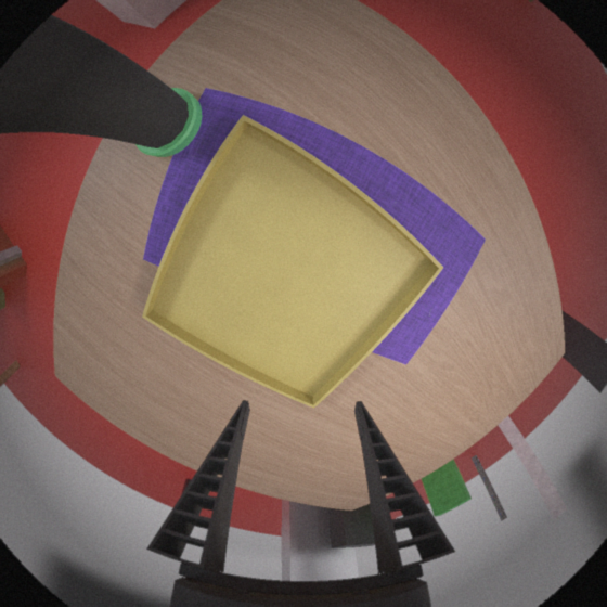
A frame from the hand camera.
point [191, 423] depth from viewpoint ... 16.1 in
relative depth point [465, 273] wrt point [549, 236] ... -23.6 in
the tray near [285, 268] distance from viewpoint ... 11.1 in
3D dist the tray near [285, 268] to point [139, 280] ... 8.3 in
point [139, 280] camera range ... 11.1 in
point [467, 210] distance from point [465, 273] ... 3.7 in
